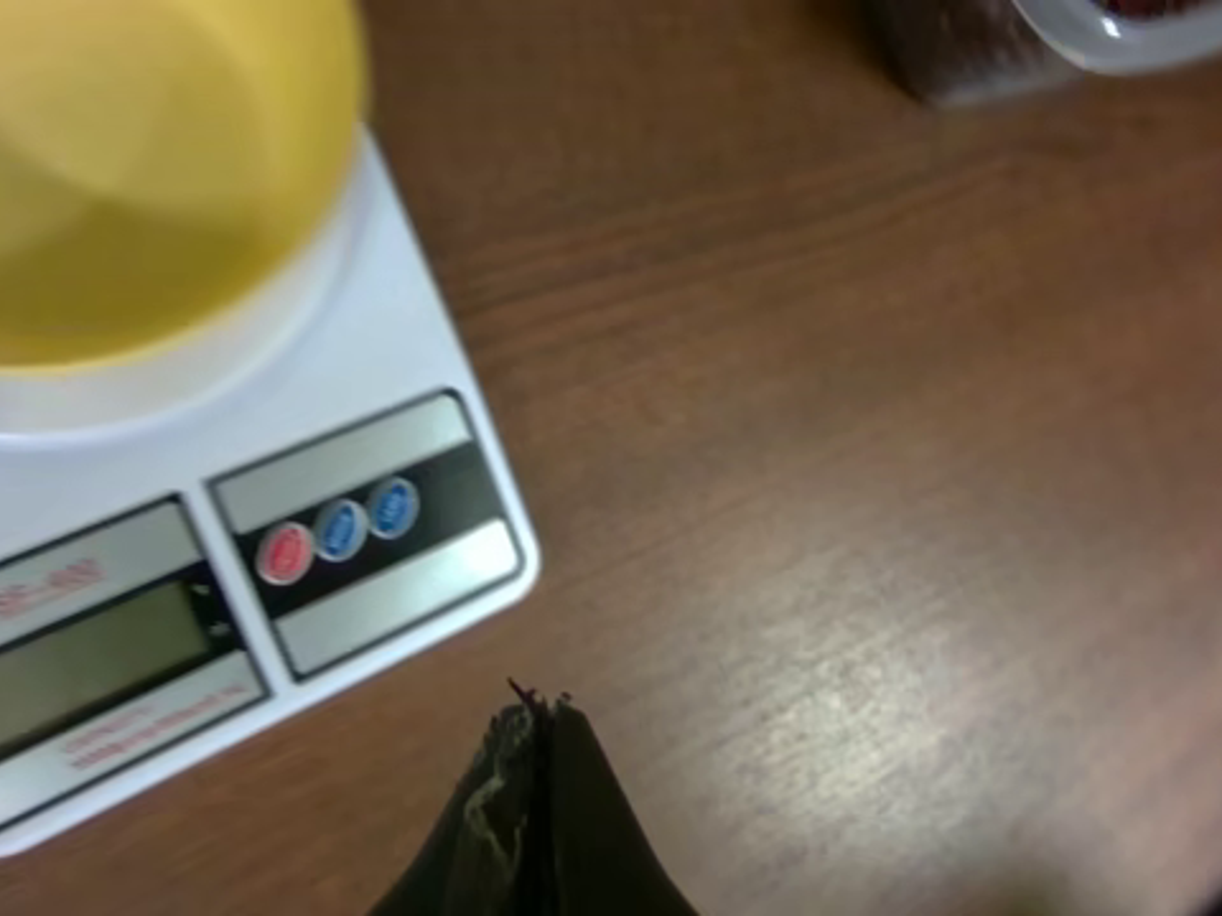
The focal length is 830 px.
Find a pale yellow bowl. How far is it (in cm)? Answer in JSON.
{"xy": [42, 169], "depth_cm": 17.7}
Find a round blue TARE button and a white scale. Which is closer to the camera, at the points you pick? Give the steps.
Round blue TARE button: pixel (342, 520), depth ≈ 21.2 cm
White scale: pixel (100, 596), depth ≈ 19.0 cm
Comparison: 19.0 < 21.2
Closer: white scale
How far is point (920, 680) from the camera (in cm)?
29.3
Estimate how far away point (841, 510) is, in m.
0.290
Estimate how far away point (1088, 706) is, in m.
0.320
